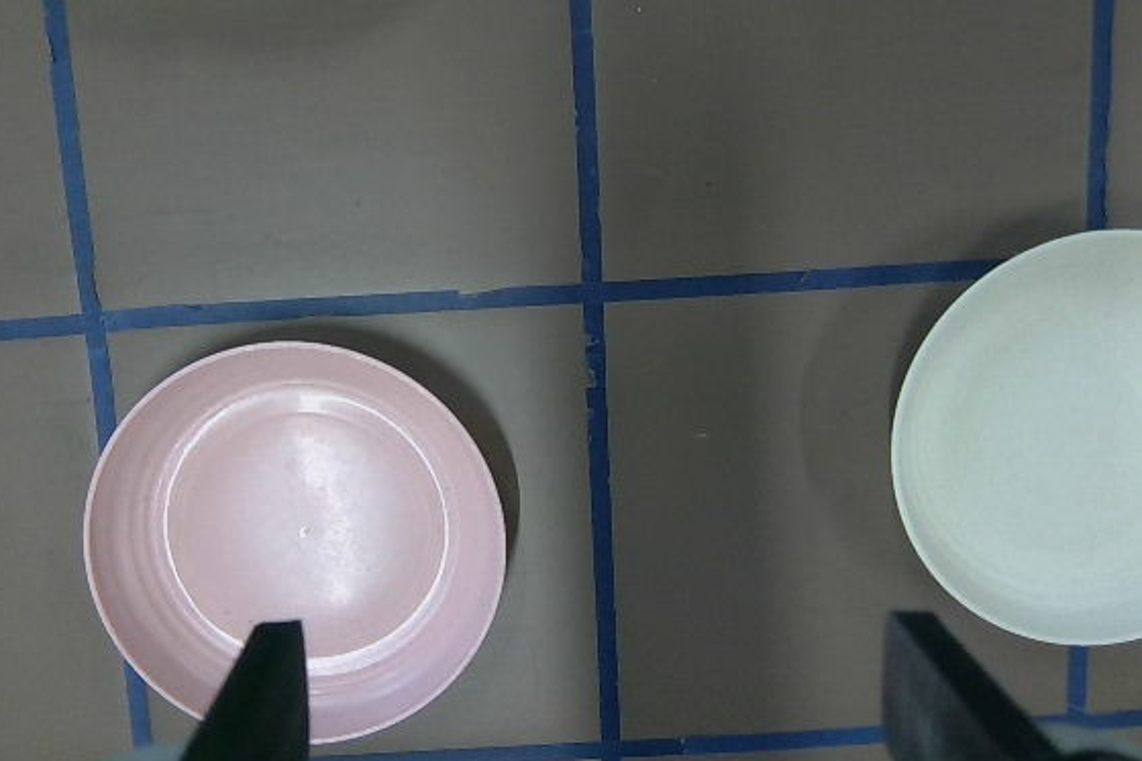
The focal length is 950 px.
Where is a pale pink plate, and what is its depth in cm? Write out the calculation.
Pixel: (296, 541)
Edges: (90, 490), (501, 586)
Span in pixels = √((501 − 90)² + (586 − 490)²) = 422 px
Physical span ≈ 20.4 cm
Distance from the camera = focal length × physical span / span in pixels = 950 × 20.4 / 422 = 45.9 cm
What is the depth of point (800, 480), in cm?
47.5
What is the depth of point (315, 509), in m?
0.476
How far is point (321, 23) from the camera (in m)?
0.444
